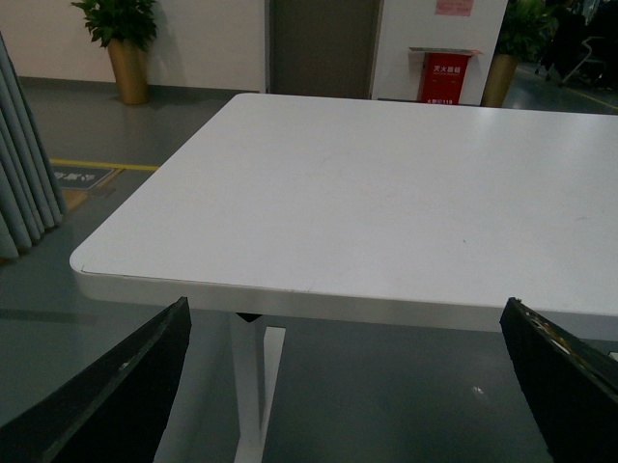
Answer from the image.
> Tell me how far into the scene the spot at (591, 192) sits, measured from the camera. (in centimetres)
45.3
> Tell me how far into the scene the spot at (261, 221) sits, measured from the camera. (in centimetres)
35.9
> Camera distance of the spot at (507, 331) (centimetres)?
9.8
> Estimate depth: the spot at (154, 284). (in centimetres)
28.0
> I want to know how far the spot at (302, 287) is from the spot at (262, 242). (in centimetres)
7.0
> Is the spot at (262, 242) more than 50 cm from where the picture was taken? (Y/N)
N.
